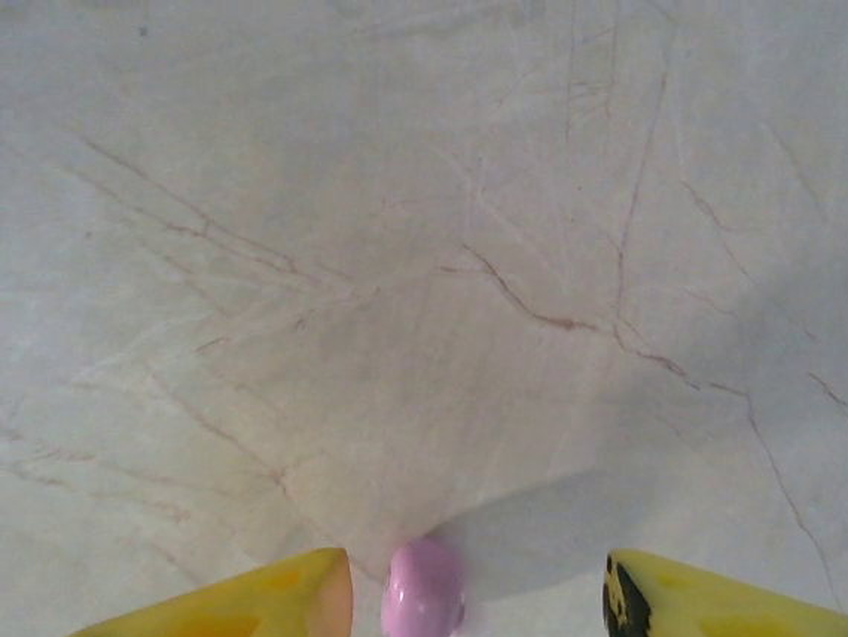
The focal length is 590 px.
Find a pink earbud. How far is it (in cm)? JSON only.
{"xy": [423, 596], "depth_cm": 10.6}
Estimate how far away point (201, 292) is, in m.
0.086
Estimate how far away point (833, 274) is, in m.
0.114
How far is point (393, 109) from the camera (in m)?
0.083
